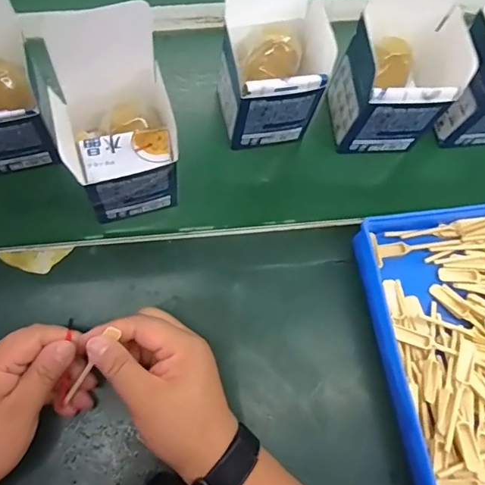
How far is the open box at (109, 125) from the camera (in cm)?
39.4
